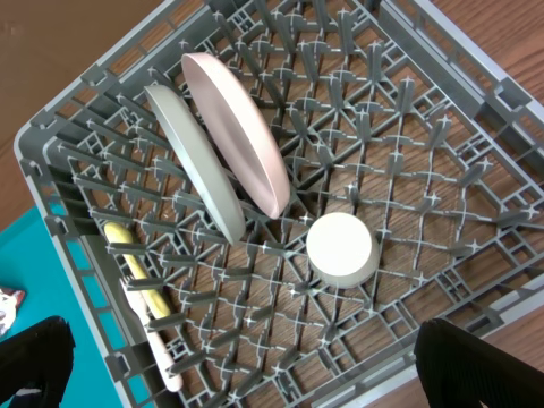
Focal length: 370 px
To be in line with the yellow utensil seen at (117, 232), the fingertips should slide 17.3 cm left.
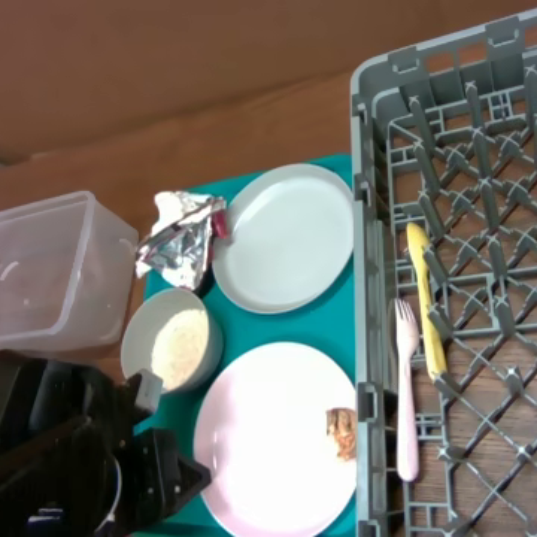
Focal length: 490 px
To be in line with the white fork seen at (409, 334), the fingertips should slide 7.0 cm right.
